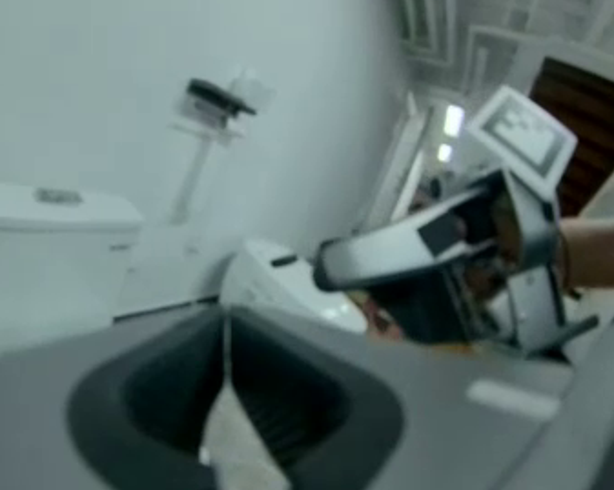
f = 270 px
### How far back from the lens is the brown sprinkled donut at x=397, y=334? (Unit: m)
Brown sprinkled donut not found.

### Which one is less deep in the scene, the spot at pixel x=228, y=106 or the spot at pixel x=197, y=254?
The spot at pixel x=228, y=106.

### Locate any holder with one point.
x=221, y=97

